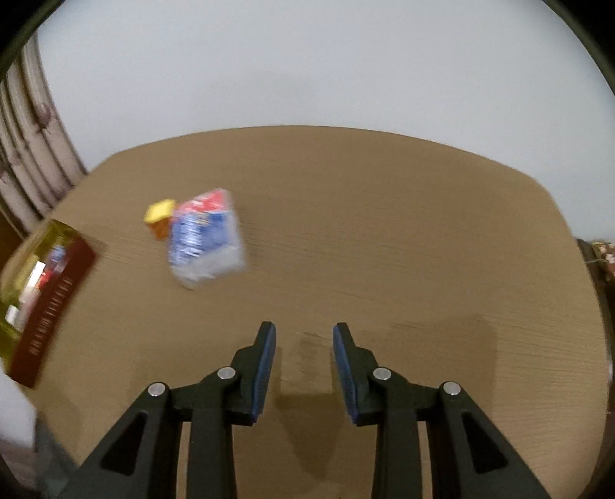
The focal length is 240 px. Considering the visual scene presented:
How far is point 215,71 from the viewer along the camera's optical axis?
1.171 feet

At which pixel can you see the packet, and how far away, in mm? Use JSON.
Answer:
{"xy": [205, 238], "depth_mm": 201}

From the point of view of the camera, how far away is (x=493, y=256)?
0.21 m

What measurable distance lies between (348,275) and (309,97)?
38.0cm

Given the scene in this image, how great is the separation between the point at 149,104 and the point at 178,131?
0.428ft

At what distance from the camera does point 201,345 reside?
0.18 m

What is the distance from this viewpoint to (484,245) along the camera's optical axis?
22.2 cm

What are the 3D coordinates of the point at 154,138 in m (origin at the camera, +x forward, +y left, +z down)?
(0.520, 0.440, -0.357)

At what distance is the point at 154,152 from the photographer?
0.44m

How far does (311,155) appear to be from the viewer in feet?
1.12

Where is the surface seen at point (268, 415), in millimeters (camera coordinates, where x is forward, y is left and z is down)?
(144, 26, 112)

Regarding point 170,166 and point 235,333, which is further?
point 170,166

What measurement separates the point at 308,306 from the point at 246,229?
0.12 m

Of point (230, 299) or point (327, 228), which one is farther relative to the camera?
point (327, 228)

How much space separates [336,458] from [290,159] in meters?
0.36

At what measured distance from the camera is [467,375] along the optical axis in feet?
0.48

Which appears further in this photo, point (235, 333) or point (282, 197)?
point (282, 197)

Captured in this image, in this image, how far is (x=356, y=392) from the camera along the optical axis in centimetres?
7.4
